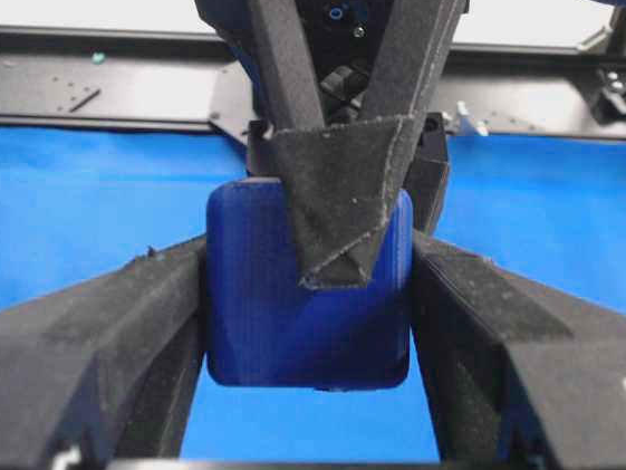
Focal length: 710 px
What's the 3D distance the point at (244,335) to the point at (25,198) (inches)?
19.1 inches

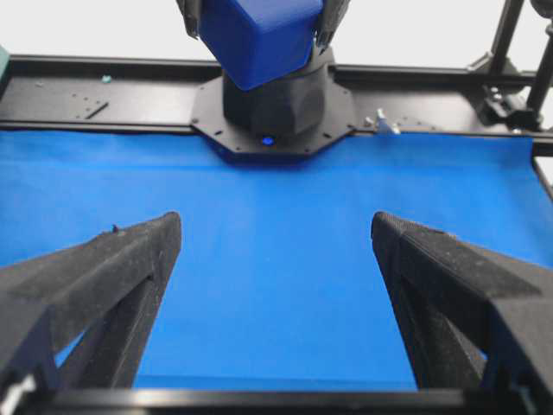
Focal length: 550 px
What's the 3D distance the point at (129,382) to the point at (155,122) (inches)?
22.3 inches

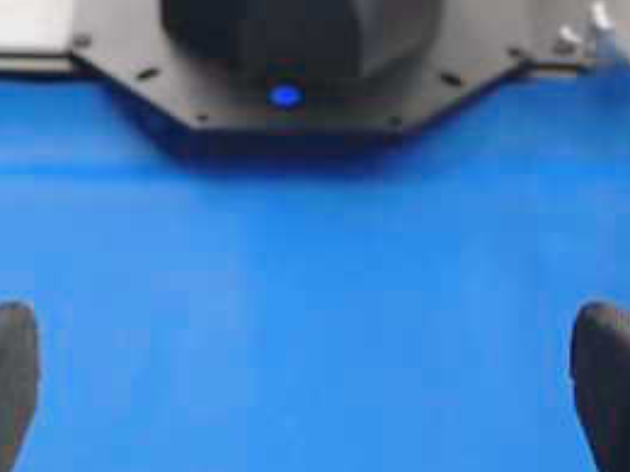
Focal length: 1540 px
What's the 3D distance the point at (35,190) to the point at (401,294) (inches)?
6.1 inches

